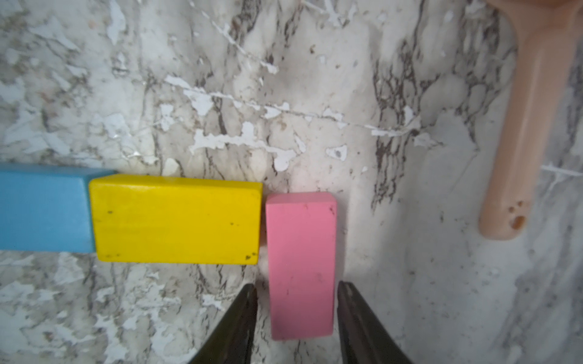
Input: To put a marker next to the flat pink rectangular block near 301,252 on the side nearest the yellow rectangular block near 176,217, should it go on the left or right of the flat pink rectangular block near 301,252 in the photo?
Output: Left.
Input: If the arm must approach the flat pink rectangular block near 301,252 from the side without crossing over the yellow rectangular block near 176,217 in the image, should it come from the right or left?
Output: Right.
